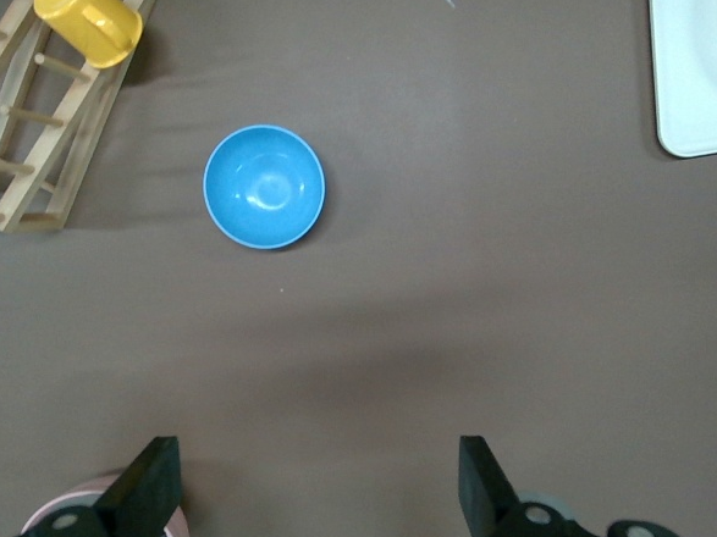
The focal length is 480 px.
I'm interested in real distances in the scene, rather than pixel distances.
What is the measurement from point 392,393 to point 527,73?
41.9cm

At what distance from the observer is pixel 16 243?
0.587 metres

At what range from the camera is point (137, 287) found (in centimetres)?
59.3

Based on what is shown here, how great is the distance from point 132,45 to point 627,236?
0.596 metres

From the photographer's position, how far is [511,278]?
0.583 metres

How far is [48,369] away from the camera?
611 mm

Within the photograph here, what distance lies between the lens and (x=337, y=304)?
0.591 m

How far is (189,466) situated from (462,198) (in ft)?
1.637

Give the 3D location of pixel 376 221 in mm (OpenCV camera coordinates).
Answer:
(22, -57, 576)

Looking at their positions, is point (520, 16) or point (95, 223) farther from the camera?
point (95, 223)

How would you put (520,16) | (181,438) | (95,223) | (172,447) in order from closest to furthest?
(172,447)
(520,16)
(95,223)
(181,438)

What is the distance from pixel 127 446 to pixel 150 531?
0.581m

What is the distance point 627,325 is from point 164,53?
0.652 m

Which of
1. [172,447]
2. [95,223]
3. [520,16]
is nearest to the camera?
[172,447]

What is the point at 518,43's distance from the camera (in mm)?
543

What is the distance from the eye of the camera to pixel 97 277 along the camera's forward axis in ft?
1.941

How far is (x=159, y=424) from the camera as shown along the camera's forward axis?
61.9 cm

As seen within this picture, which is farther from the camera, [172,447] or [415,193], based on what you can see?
[415,193]

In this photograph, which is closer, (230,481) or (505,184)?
(505,184)

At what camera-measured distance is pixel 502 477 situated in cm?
12.3

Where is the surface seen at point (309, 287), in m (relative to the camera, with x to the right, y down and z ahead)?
(-0.061, 0.024, 0.589)

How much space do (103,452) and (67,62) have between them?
1.637 feet

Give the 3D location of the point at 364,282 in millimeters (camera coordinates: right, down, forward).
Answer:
(7, 17, 587)
